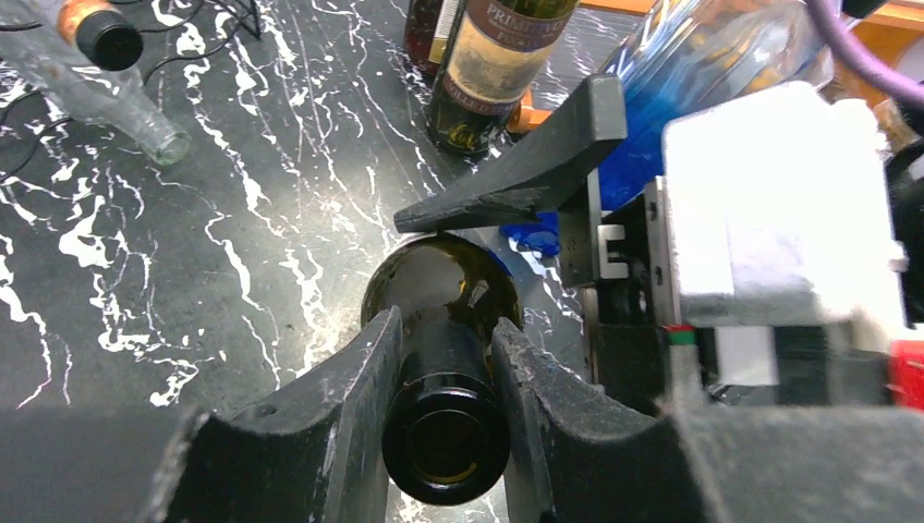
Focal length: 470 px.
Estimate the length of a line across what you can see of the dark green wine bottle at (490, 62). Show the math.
Real size ≈ 6.6 cm
Edges: (449, 40), (529, 83)
Apparent size = √((529 − 449)² + (83 − 40)²) = 91 px
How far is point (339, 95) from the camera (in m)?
0.435
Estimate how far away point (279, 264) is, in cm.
37.6
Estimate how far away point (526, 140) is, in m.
0.174
